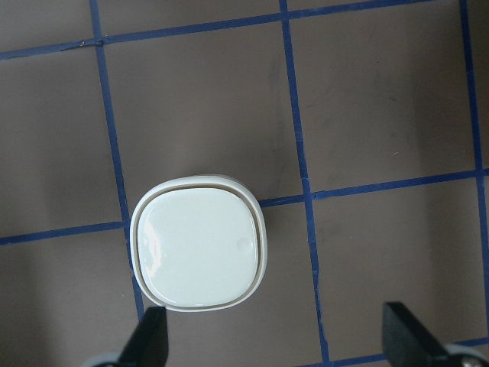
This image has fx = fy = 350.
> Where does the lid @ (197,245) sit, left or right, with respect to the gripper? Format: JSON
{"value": "left"}
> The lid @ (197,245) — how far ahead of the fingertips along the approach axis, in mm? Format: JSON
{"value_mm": 179}
